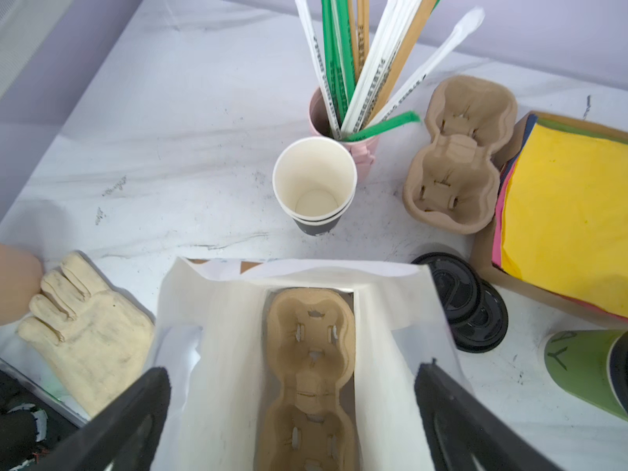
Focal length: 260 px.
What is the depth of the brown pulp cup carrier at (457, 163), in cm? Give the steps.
Real span ≈ 21.2 cm
Edge pixels: (442, 228), (477, 78)
Span in pixels = √((477 - 442)² + (228 - 78)²) = 154 px
Distance = focal length · real span / span in pixels = 260 · 21.2 / 154 = 35.8 cm
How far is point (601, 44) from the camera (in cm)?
38.2
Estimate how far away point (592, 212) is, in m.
0.310
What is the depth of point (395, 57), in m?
0.269
